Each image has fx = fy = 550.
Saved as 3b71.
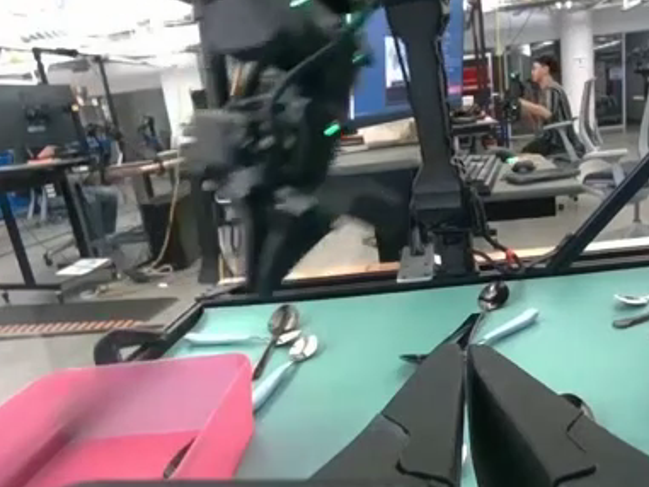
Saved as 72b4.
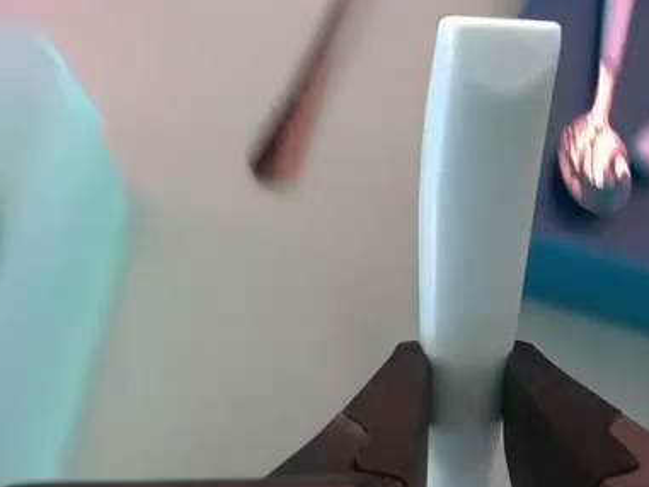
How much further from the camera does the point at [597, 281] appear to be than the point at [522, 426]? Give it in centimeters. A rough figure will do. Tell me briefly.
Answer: 9 centimeters behind.
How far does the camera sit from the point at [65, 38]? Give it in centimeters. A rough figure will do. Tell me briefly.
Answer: 25 centimeters, roughly.
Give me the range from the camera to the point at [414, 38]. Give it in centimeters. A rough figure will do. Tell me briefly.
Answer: Maybe 24 centimeters.
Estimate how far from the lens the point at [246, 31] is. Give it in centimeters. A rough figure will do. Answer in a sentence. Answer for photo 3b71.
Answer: I'd estimate 37 centimeters.
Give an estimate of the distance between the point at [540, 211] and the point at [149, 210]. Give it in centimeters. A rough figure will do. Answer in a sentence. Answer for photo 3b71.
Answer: It's about 386 centimeters.
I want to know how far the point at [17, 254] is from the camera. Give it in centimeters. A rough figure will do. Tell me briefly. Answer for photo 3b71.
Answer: Around 434 centimeters.
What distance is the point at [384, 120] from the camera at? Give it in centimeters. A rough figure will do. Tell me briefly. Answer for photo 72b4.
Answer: 23 centimeters from the camera.
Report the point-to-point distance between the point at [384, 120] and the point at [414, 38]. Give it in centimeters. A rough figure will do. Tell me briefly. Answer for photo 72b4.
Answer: Roughly 4 centimeters.
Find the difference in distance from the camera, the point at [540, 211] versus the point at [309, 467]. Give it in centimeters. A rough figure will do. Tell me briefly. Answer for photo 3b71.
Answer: Close to 68 centimeters.
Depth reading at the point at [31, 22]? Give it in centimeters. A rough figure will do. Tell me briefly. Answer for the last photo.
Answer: 25 centimeters, roughly.
